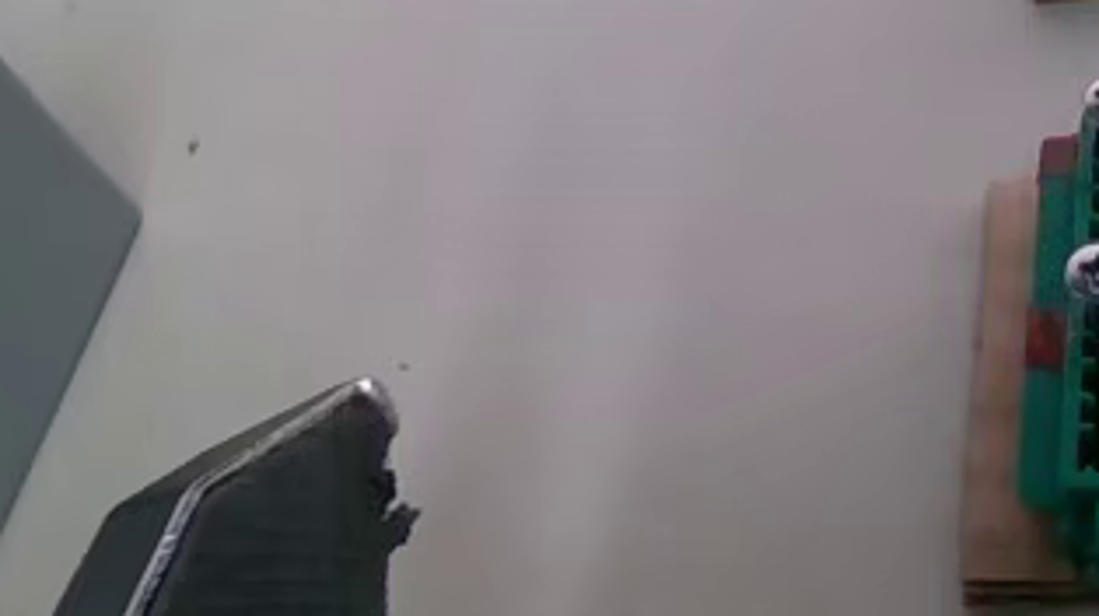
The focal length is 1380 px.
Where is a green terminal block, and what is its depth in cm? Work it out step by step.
Position in the image: (1097, 264)
Edge pixels: (1087, 575), (1092, 85)
Size in the image = sqrt((1092 - 1087)**2 + (575 - 85)**2) = 490 px
True size ~ 4.8 cm
Distance = focal length * true size / size in the image = 1380 * 4.8 / 490 = 13.5 cm
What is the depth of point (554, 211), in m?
0.161
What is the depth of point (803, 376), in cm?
13.9
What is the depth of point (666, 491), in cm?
13.4
